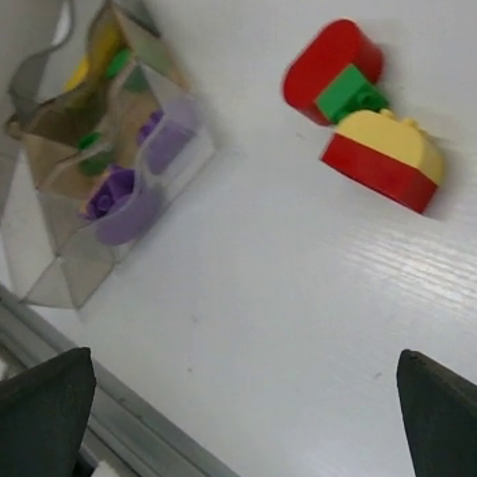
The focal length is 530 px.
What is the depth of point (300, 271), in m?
0.36
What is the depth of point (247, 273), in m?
0.39
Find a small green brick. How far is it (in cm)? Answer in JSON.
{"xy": [350, 94], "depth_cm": 31.8}
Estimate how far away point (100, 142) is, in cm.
46.5
